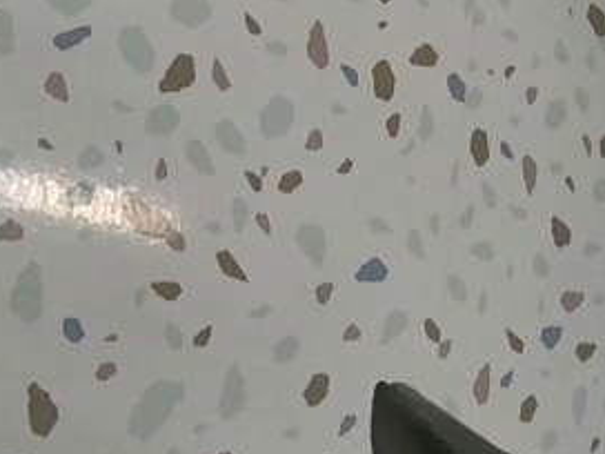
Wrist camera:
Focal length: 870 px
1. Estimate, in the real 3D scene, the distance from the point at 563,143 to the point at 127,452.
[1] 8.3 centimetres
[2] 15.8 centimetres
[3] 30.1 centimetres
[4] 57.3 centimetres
3
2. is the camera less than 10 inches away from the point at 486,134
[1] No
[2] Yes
1
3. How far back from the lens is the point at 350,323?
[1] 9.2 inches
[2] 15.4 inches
2
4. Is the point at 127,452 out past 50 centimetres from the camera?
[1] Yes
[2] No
2
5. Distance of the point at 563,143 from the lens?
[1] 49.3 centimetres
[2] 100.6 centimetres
1
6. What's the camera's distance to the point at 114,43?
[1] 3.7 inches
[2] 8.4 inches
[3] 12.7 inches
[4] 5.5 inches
3
